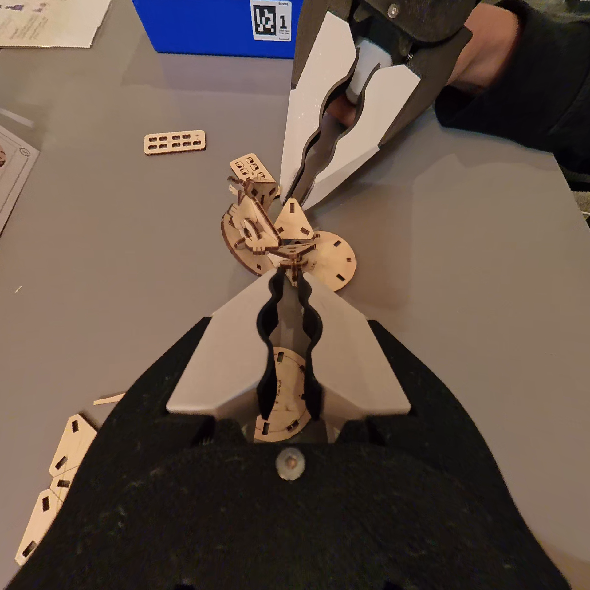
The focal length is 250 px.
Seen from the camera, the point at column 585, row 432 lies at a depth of 0.147 meters.
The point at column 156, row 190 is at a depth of 0.208 meters.
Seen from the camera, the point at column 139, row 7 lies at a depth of 0.245 meters.
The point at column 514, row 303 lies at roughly 0.178 meters from the camera.
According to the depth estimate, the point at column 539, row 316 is 0.174 meters from the camera.
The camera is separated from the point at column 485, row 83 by 0.217 meters.
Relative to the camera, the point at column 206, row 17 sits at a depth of 0.250 meters.
